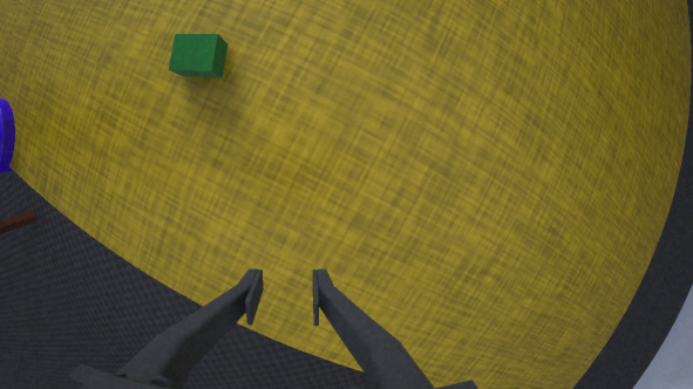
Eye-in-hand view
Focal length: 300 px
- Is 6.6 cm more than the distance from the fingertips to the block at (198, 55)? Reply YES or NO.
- NO
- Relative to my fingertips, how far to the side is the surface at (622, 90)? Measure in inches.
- 14.2 in to the right
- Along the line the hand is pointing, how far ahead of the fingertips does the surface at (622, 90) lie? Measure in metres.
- 0.076 m
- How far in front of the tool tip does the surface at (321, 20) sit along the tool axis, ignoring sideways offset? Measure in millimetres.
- 85 mm
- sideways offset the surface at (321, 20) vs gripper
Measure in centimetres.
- 1.9 cm to the right
